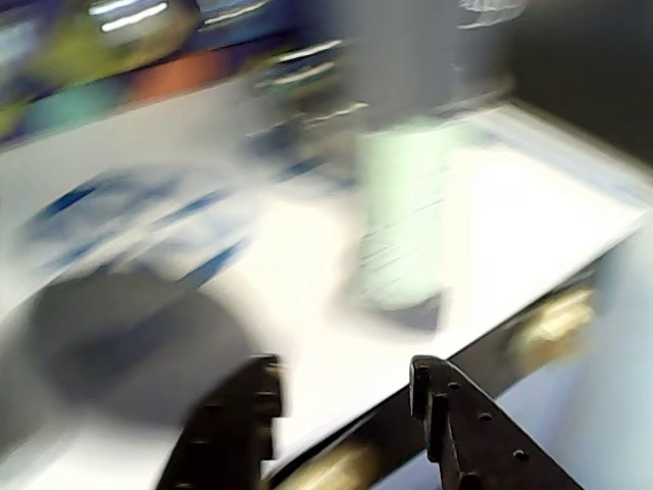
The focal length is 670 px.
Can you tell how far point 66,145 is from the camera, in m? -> 0.318m.
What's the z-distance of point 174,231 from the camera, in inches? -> 10.2in.
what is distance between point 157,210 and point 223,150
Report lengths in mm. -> 54mm.
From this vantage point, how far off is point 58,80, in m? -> 0.338m.
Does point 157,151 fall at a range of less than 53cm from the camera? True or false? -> True.
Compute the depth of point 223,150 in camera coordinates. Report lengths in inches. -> 12.2in.
